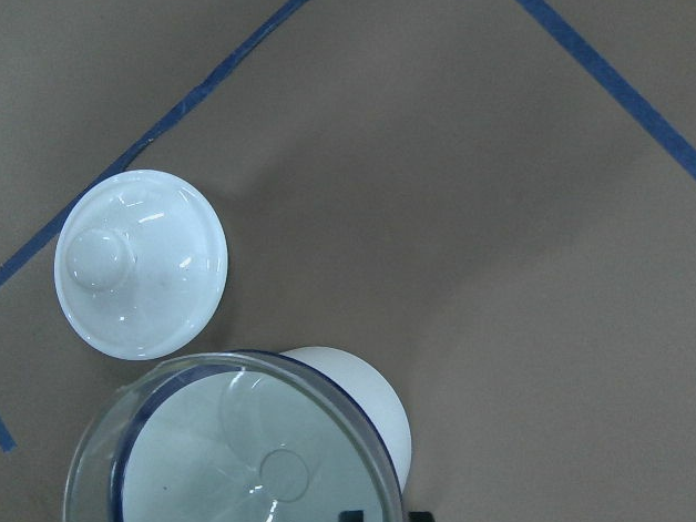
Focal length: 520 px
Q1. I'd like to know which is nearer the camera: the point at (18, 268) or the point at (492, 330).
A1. The point at (492, 330).

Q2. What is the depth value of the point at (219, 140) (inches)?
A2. 11.8in.

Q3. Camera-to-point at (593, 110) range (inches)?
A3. 10.1in.

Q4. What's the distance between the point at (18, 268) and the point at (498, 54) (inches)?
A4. 12.2in.

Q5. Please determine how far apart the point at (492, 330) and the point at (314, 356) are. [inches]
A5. 3.5in.

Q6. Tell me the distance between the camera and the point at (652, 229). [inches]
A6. 9.7in.

